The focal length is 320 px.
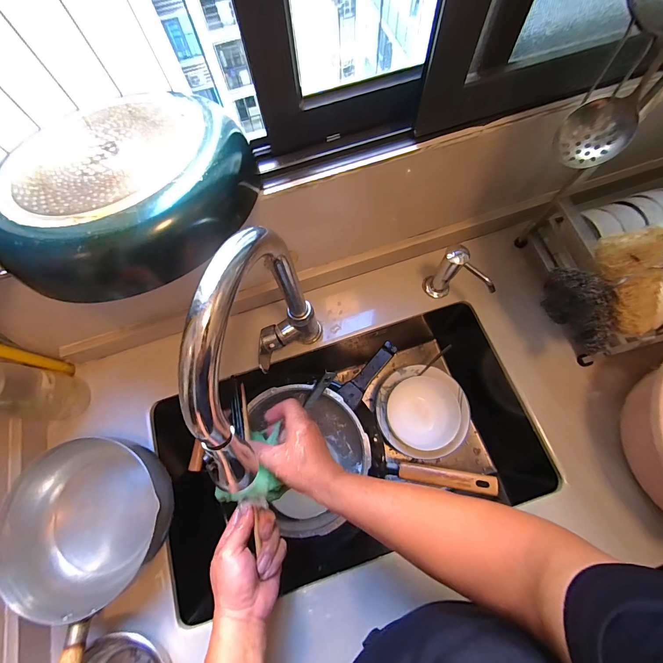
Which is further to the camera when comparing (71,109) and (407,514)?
(71,109)

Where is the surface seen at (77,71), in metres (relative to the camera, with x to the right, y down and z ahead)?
(-0.310, -0.318, 0.386)

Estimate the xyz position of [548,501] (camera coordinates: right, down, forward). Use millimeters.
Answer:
(346, 270, 503)

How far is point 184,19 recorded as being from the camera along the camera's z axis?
0.39 m

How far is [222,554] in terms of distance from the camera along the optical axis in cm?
38.5

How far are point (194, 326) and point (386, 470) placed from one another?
557mm

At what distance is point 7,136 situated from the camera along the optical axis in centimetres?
41.9

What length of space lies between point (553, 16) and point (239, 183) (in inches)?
15.54

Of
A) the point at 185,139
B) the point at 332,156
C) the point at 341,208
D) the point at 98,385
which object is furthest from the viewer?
the point at 341,208

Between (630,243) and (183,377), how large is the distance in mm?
504

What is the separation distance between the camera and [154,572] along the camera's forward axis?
0.49m

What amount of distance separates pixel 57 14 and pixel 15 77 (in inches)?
3.75

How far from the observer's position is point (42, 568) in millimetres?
448

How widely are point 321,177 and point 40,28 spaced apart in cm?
33.9

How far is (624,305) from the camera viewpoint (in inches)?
16.15

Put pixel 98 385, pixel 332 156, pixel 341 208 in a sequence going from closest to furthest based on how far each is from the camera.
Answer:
pixel 332 156 < pixel 98 385 < pixel 341 208

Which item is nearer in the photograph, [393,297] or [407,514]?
[407,514]

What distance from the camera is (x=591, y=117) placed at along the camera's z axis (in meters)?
0.35

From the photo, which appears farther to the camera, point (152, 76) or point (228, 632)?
point (152, 76)

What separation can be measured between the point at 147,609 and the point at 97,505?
17.1cm

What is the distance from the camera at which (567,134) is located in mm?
368

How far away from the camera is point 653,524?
478 millimetres

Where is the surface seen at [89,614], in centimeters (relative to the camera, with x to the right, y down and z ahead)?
(-31.3, 36.7, 40.9)
